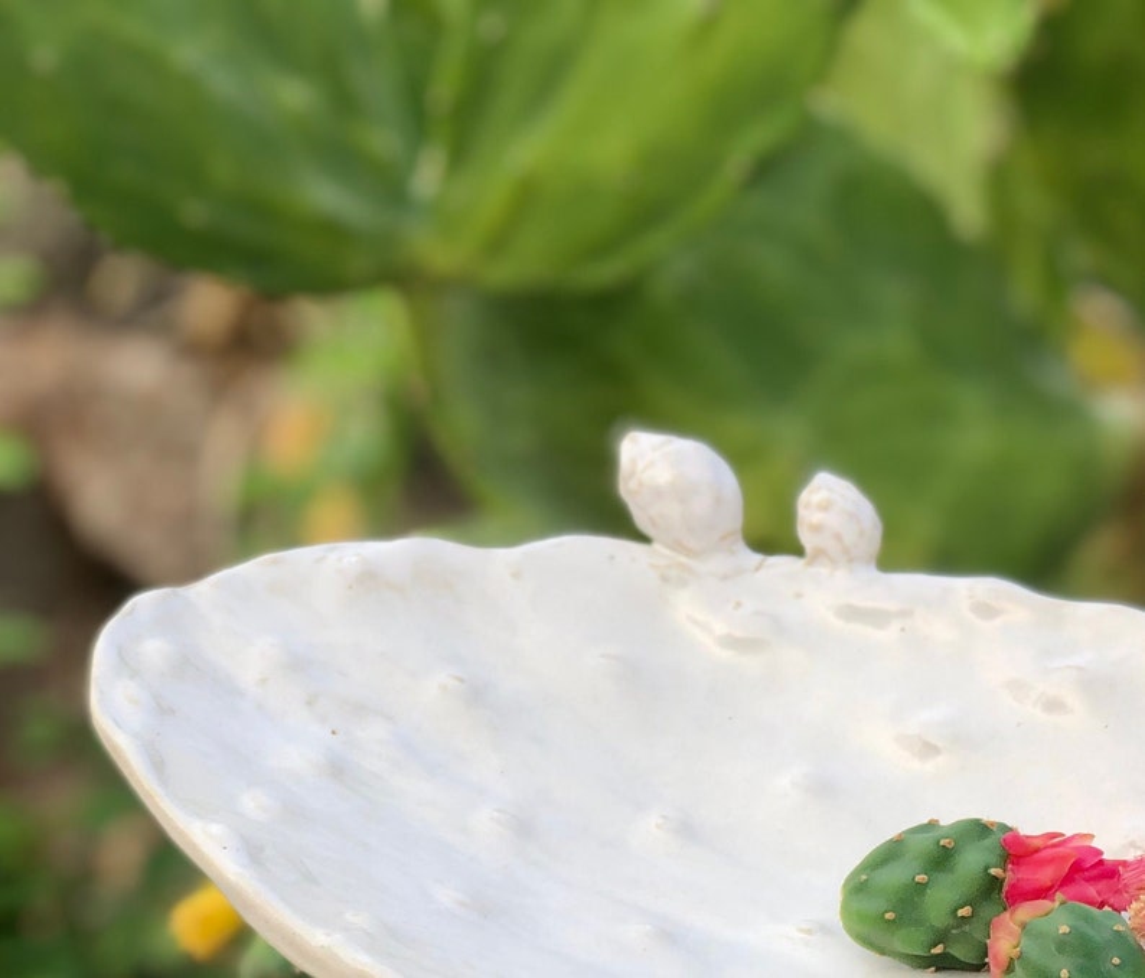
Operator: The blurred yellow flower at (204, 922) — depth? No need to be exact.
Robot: 91 centimetres.
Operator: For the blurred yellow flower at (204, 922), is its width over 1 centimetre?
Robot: Yes.
